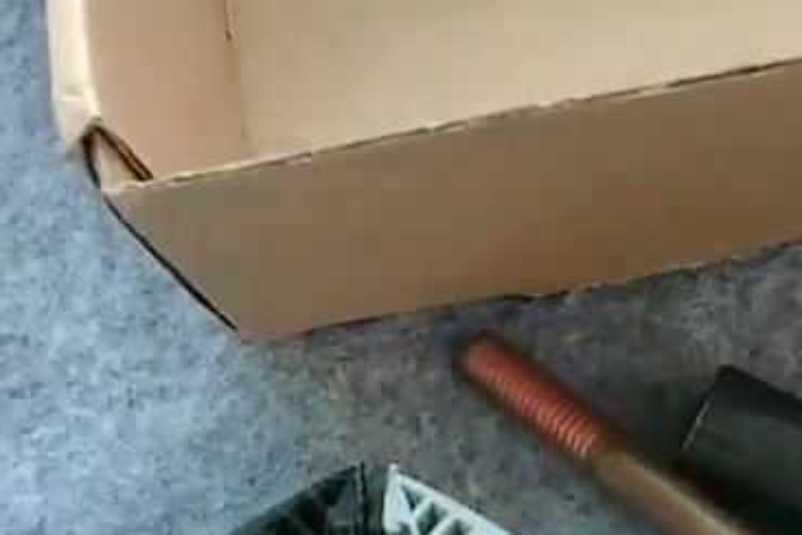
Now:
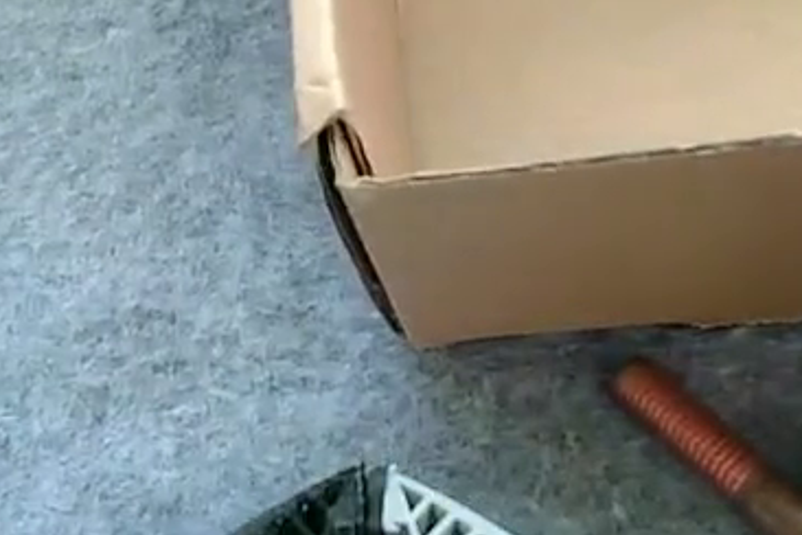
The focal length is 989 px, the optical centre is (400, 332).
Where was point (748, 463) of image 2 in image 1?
[595, 427]
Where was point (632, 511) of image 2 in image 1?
[490, 487]
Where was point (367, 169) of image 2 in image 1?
[143, 173]
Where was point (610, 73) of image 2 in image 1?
[440, 53]
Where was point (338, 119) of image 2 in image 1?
[96, 126]
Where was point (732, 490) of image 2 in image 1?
[580, 455]
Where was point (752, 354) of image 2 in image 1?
[597, 319]
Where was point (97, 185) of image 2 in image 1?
out of view
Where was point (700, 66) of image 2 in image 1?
[527, 39]
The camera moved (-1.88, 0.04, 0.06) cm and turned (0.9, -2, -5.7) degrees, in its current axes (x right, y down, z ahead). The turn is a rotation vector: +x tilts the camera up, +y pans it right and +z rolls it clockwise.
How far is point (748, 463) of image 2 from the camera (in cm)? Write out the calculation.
Match in image 1: (595, 427)
Lens distortion: small
Without the rotation = (595, 427) rotated by (-0.9, 2, 5.7) degrees = (620, 464)
Disparity in x = 620 − 748 = -128 px
Pixels from centre = 620 − 400 = 220 px
Depth = (focal length × move right − pixels from centre × move ahead) ÷ disparity = (989 × (-1.88) − 220 × 0.06) ÷ (-128) = (-1859.32 − 13.2) ÷ (-128) = -1872.52 ÷ (-128) = 14.6 cm
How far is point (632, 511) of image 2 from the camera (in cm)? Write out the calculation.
Match in image 1: (490, 487)
Lens distortion: small
Without the rotation = (490, 487) rotated by (-0.9, 2, 5.7) degrees = (508, 513)
Disparity in x = 508 − 632 = -124 px
Pixels from centre = 508 − 400 = 108 px
Depth = (focal length × move right − pixels from centre × move ahead) ÷ disparity = (989 × (-1.88) − 108 × 0.06) ÷ (-124) = (-1859.32 − 6.48) ÷ (-124) = -1865.8 ÷ (-124) = 15.0 cm
